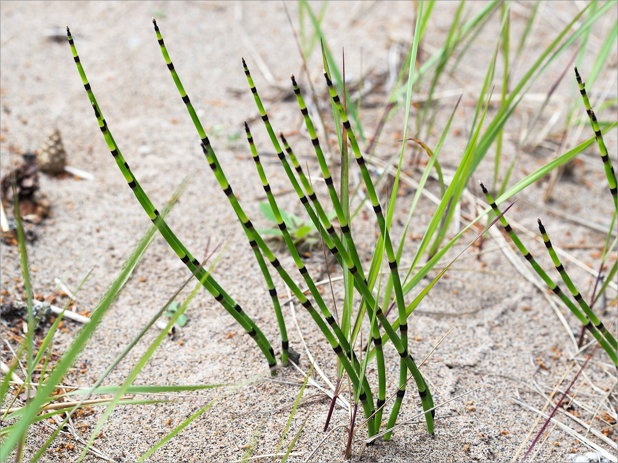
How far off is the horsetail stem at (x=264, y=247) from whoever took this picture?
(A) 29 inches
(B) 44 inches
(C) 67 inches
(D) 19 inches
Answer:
(D)
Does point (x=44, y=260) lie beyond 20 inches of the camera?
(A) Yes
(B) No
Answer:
(A)
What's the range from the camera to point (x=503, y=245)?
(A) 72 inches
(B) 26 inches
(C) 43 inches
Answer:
(B)
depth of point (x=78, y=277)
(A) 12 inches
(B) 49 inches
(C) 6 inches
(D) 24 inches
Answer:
(D)
